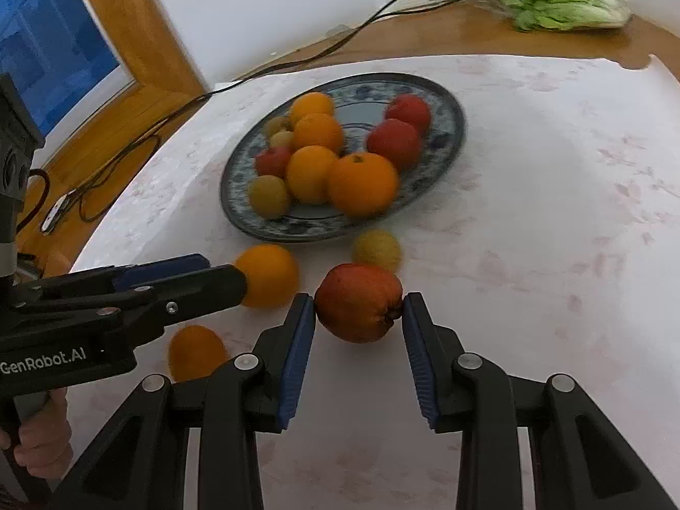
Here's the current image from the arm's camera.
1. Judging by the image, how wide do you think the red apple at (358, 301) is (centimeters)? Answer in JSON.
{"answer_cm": 3.3}
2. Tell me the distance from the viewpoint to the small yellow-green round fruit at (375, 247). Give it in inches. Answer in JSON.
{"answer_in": 5.7}
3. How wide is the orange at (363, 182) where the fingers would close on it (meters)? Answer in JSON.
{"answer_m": 0.036}
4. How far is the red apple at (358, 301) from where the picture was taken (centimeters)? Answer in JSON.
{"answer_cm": 10.9}
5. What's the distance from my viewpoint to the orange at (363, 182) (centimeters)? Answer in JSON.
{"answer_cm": 15.3}
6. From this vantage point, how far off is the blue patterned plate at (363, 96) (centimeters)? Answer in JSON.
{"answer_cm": 25.6}
